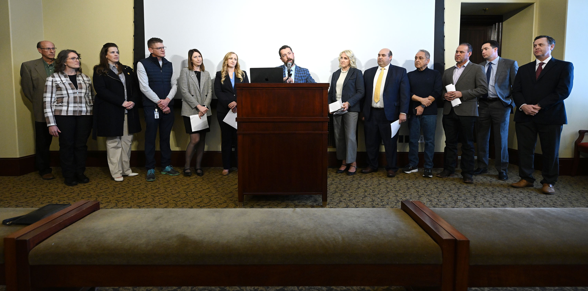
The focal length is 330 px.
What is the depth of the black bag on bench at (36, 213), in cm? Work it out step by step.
Endpoints: (8, 225), (70, 203)
True size ≈ 24.8 cm
Size in the image = √((70 - 8)² + (225 - 203)²) = 66 px
Distance from the camera = focal length · true size / size in the image = 330 · 24.8 / 66 = 124.0 cm
